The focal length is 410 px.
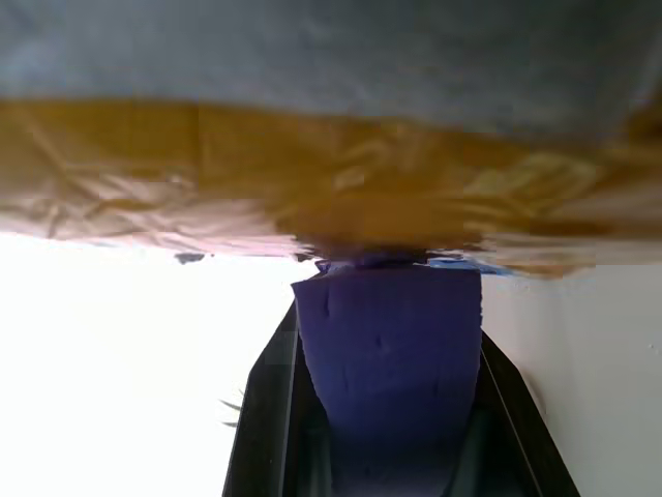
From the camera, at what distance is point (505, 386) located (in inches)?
2.48

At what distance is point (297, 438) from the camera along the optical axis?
5.8cm

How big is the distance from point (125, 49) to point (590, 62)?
0.039 metres

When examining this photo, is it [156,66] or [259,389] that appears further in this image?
[259,389]

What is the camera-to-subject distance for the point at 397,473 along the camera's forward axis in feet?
0.212

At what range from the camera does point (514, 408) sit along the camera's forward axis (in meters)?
0.061

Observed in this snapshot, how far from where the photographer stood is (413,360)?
2.39 inches

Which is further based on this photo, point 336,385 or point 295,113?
point 336,385

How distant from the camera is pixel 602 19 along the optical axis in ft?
0.105

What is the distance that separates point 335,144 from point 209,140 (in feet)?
0.040

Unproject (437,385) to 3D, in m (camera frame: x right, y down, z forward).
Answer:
(0.016, 0.021, 0.062)

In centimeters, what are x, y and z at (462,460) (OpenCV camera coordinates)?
(2.0, 3.3, 6.3)

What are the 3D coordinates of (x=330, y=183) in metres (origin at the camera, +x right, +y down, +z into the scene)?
(0.000, -0.007, 0.045)

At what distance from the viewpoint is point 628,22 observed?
0.032 meters

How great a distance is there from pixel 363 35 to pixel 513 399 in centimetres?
5.5

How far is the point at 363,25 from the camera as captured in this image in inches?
1.32

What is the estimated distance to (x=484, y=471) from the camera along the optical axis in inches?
2.41

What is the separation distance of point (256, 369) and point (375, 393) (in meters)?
0.020

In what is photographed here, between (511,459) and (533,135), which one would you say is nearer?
(533,135)
